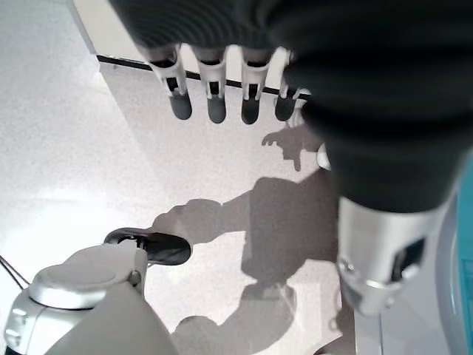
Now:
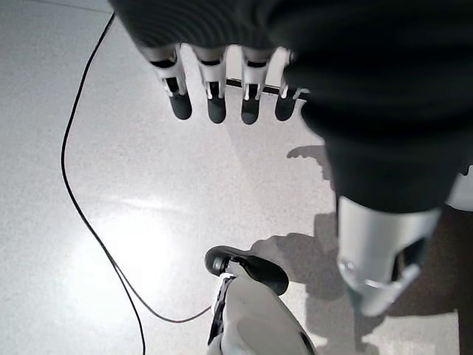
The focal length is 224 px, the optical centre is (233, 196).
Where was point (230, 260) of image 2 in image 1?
[128, 239]
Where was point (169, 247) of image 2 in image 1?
[64, 237]
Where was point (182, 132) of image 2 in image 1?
[68, 116]
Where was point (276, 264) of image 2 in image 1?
[179, 237]
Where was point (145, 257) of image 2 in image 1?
[37, 251]
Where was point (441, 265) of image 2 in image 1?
[321, 219]
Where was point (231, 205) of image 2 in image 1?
[131, 187]
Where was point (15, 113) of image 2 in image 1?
out of view
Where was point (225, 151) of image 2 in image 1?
[119, 133]
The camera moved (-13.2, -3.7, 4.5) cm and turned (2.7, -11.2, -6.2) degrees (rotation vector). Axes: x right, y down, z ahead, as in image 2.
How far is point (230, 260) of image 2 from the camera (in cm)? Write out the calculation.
Same point in image 1: (128, 239)
Lens distortion: small
With the camera's turn undone = (128, 239) rotated by (-2.7, 11.2, 6.2) degrees = (173, 238)
Disparity in x = 173 − 230 = -57 px
Pixels from centre = 173 − 233 = -60 px
Depth = (focal length × move right − pixels from centre × move ahead) / disparity = (224 × (-13.2) − (-60) × 4.5) / (-57) = (-2956.8 − (-270)) / (-57) = -2686.8 / (-57) = 47.1 cm
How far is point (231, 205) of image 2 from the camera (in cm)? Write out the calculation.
Same point in image 1: (131, 187)
Lens distortion: small
With the camera's turn undone = (131, 187) rotated by (-2.7, 11.2, 6.2) degrees = (181, 190)
Disparity in x = 181 − 231 = -50 px
Pixels from centre = 181 − 233 = -52 px
Depth = (focal length × move right − pixels from centre × move ahead) / disparity = (224 × (-13.2) − (-52) × 4.5) / (-50) = (-2956.8 − (-234)) / (-50) = -2722.8 / (-50) = 54.5 cm
